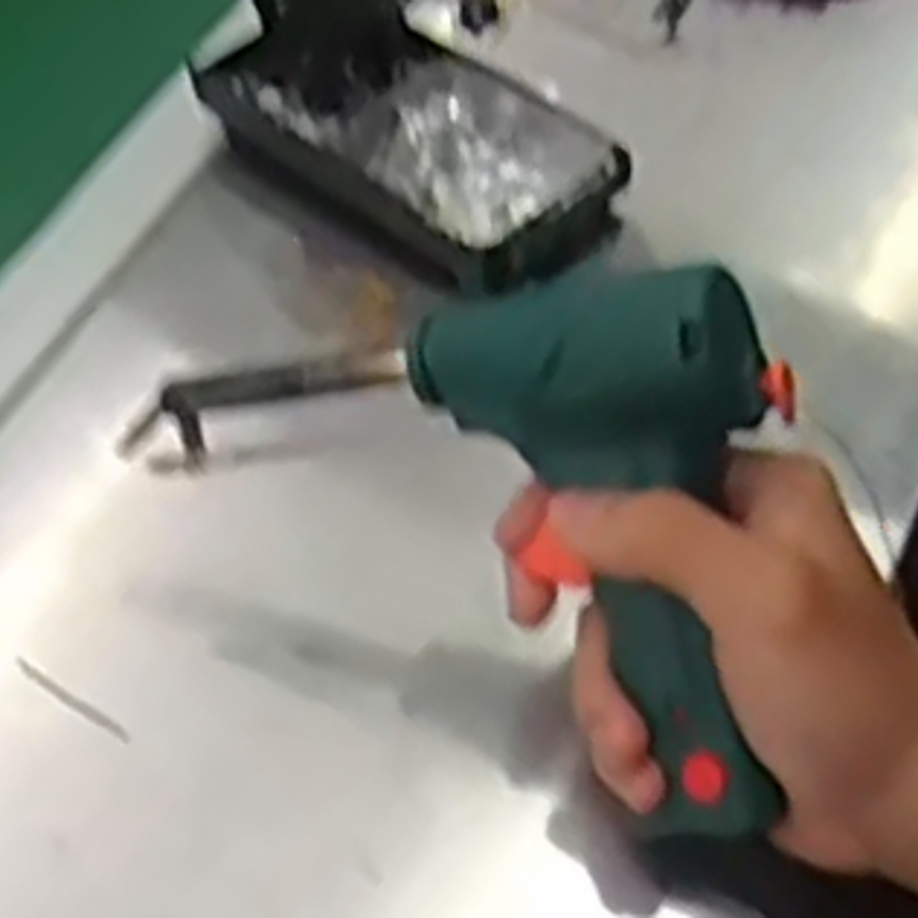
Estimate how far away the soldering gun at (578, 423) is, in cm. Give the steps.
Edge pixels: (179, 379), (750, 834)
Real span ≈ 19.7 cm
Span in pixels = √((750 − 179)² + (834 − 379)²) = 730 px
Focal length ≈ 1720 px
Distance from the camera = focal length × real span ÷ span in pixels = 1720 × 19.7 ÷ 730 = 46.4 cm
